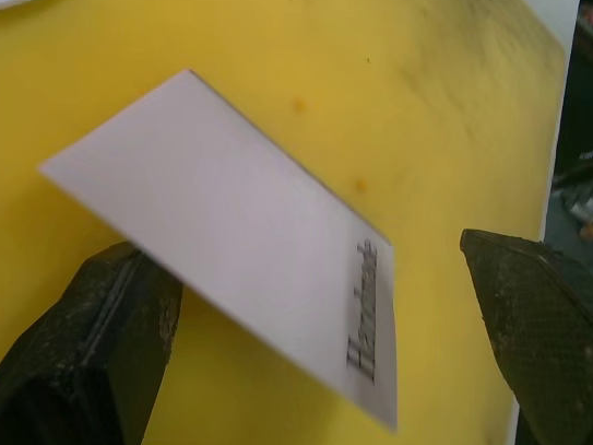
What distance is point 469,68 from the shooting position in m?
0.237

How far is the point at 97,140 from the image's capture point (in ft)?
0.251

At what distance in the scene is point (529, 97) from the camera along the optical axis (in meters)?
0.269

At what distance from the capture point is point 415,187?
6.76 inches

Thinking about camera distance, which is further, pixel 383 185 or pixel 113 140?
pixel 383 185

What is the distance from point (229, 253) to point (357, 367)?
0.038m

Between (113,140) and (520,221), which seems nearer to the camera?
(113,140)

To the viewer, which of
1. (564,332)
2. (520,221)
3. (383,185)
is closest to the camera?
(564,332)

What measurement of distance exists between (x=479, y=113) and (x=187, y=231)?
0.642ft

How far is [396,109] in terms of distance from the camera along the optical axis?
18.4 cm

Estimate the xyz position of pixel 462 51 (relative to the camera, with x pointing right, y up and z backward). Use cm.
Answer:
(9.2, 9.5, -23.9)

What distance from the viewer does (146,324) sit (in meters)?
0.070

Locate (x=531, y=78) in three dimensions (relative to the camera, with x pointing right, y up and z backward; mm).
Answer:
(153, 94, -282)

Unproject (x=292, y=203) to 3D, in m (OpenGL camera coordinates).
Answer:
(-0.001, 0.004, -0.107)

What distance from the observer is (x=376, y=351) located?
0.101 metres

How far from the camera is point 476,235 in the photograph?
0.096 metres

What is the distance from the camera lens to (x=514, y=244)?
0.084 m

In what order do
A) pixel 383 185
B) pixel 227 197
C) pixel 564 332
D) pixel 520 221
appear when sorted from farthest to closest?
pixel 520 221
pixel 383 185
pixel 227 197
pixel 564 332

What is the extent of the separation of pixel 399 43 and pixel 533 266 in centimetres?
15.9

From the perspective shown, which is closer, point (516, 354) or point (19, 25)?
point (516, 354)

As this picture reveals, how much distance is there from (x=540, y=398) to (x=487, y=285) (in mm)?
24

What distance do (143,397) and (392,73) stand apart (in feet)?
0.551
